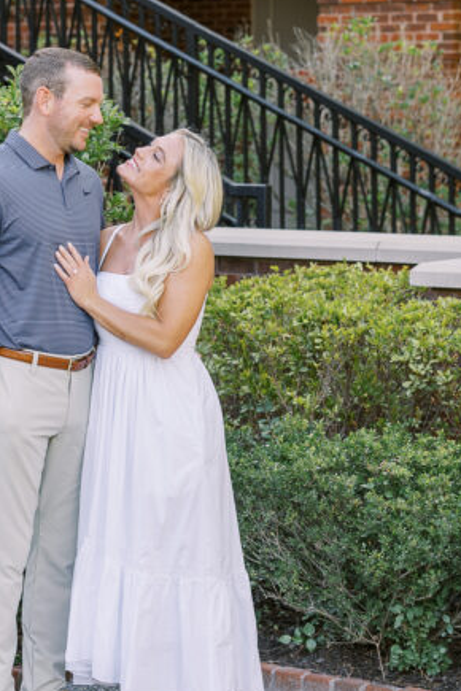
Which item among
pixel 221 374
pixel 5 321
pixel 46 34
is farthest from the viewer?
pixel 46 34

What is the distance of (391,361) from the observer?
22.2 ft

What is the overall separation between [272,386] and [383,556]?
131cm

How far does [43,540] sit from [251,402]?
6.04ft

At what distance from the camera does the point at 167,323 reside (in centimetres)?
510

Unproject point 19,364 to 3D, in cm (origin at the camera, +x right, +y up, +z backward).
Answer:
(-58, -5, -509)

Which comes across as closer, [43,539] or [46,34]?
[43,539]

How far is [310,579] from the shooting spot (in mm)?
6014

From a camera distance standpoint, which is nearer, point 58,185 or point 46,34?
point 58,185

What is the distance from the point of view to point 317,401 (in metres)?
6.80

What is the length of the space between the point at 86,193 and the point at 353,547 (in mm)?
1423

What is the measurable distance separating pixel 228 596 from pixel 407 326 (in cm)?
190

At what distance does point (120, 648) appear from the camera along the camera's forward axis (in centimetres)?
519

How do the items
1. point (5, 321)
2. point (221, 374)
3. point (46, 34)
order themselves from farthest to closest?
point (46, 34)
point (221, 374)
point (5, 321)

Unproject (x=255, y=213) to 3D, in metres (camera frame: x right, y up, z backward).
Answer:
(0.13, 0.70, -9.85)

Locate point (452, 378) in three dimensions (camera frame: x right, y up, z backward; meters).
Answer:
(0.80, -0.12, -6.80)

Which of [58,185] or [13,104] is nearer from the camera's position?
[58,185]

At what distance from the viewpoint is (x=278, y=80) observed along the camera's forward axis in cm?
1080

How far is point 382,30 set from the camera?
1408 centimetres

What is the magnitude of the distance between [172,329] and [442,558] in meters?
1.22

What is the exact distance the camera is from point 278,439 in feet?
20.6

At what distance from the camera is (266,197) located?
9.76 m

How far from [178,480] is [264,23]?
44.8ft
